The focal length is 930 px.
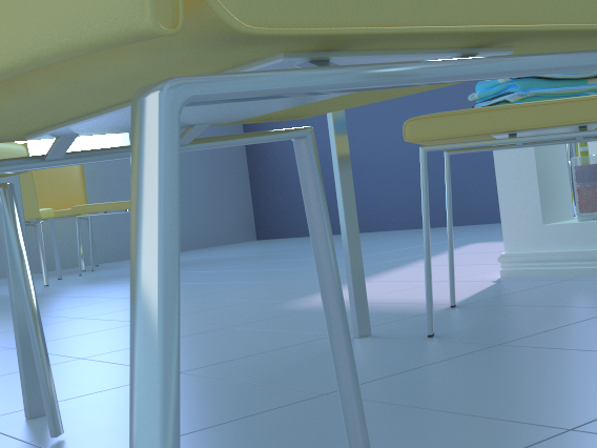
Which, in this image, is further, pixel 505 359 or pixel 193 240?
pixel 193 240

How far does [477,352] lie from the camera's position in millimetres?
1423

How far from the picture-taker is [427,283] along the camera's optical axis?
1.60 m

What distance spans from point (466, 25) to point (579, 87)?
4.15 feet

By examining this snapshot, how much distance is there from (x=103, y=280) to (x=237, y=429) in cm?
340

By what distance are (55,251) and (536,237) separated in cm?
317

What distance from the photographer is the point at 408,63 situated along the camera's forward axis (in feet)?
1.39

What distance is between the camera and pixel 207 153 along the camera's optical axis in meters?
6.89

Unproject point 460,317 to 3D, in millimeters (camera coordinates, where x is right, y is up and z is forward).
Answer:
(315, -181, 1818)

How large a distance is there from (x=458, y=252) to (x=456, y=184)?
2.08m

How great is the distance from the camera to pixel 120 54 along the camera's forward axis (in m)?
0.41

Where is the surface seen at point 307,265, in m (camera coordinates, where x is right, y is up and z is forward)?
(0.04, -0.17, 3.74)

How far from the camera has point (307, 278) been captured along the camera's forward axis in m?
3.14

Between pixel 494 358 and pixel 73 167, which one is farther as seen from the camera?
pixel 73 167

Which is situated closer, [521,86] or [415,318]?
[521,86]

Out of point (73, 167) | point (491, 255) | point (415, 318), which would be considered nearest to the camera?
point (415, 318)

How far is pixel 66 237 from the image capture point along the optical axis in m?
6.18

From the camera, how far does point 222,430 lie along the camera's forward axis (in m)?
1.12

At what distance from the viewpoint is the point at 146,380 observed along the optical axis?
0.34m

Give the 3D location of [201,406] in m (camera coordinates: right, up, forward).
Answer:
(-0.13, -0.25, 1.27)

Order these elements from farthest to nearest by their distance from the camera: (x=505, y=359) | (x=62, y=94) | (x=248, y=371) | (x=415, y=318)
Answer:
(x=415, y=318) > (x=248, y=371) > (x=505, y=359) > (x=62, y=94)

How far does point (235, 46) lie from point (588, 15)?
0.72 ft

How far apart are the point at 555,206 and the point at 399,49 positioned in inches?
77.6
